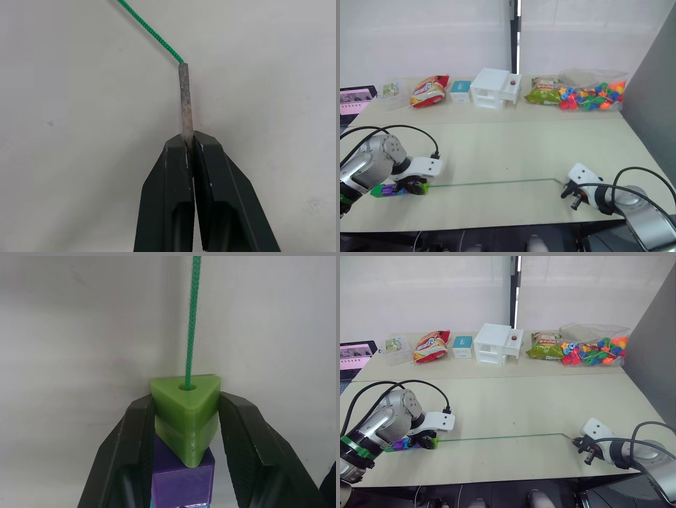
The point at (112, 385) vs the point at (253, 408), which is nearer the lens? The point at (253, 408).
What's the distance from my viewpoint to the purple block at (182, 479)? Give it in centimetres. 9.6 centimetres.
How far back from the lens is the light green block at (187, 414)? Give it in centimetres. 7.7 centimetres.
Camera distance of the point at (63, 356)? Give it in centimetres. 8.9 centimetres.
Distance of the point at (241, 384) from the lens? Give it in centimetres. 10.3 centimetres.
